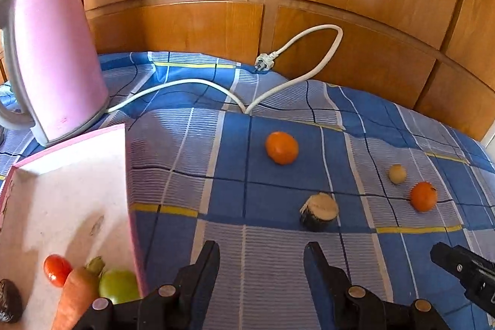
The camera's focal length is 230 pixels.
Question: Would the small orange @ <280, 145> make it through a 2cm-wide passage?
Answer: No.

Question: Which of the small orange @ <280, 145> and the green fruit @ <117, 284> is at the front, depth-wise?
Answer: The green fruit.

Question: Roughly how far is the small orange @ <280, 145> from the carrot @ <80, 289> in the actual scene? I need it in cm.
Answer: 23.1cm.

